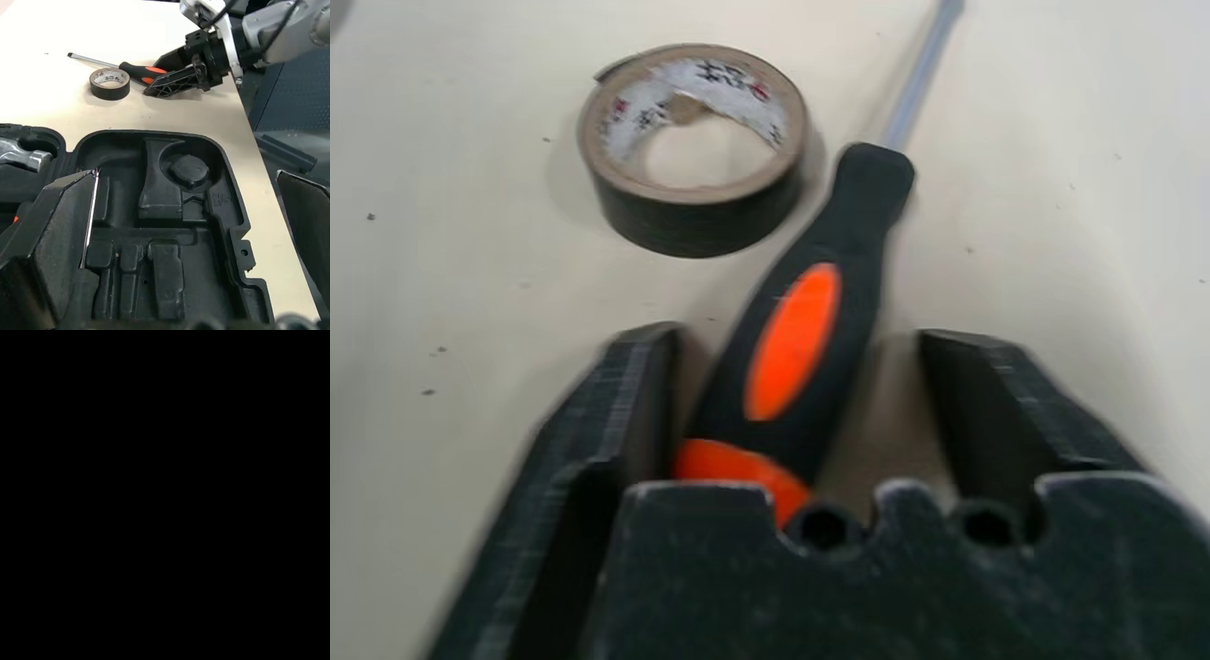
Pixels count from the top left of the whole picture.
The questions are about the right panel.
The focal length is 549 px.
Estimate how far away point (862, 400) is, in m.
0.10
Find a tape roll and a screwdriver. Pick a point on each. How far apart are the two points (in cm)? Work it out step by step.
Tape roll: pixel (695, 144), depth ~ 13.2 cm
Screwdriver: pixel (805, 346), depth ~ 9.6 cm
Offset across the image ~ 5.3 cm
Depth offset = 13.2 - 9.6 = 3.6 cm
Distance = sqrt(offset across the image**2 + depth offset**2) = sqrt(5.3**2 + 3.6**2) = 6.4 cm
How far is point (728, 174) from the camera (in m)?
0.13
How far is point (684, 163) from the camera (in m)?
0.13
